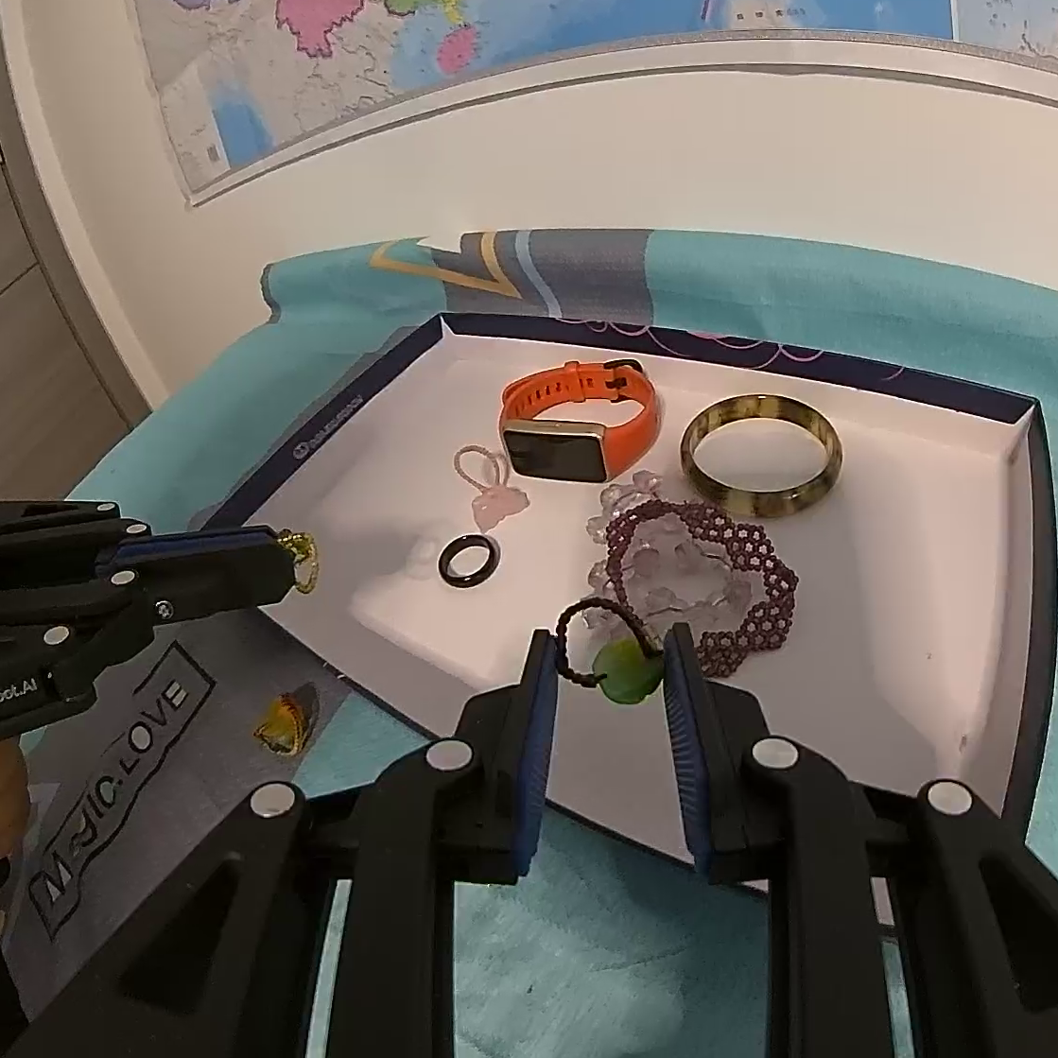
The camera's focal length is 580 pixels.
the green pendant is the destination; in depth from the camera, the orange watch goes closer
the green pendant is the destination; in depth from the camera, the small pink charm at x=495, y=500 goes closer
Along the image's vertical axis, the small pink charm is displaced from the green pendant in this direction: up.
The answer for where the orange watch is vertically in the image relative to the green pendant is up.
